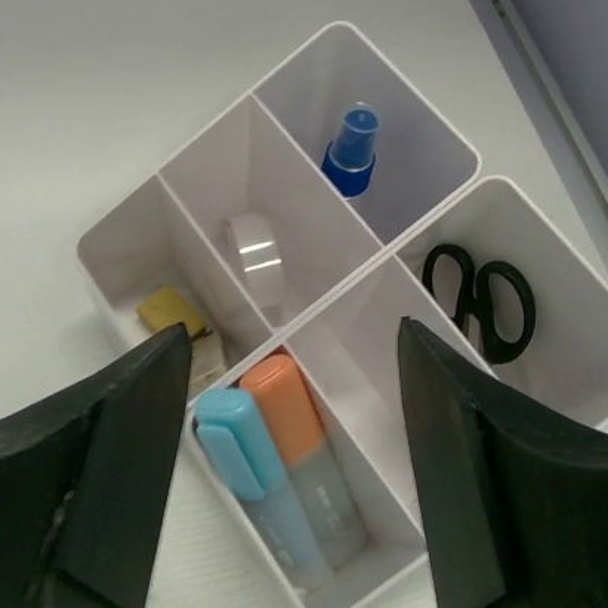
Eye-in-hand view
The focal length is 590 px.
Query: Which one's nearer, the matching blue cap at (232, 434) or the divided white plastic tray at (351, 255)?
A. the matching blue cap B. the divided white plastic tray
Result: A. the matching blue cap
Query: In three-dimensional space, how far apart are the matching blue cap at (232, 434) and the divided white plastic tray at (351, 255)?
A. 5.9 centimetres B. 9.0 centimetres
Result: B. 9.0 centimetres
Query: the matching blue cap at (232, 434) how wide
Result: 2.3 centimetres
